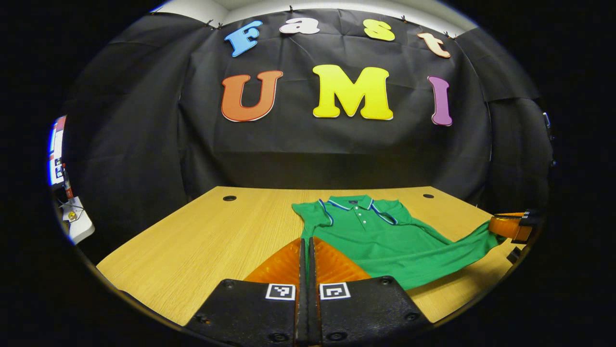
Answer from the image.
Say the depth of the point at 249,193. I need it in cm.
59.0
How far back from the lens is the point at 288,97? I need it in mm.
571
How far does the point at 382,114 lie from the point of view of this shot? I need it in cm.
55.4
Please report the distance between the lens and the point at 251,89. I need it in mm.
567
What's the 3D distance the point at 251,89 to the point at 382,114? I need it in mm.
595
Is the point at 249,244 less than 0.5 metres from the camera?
Yes.
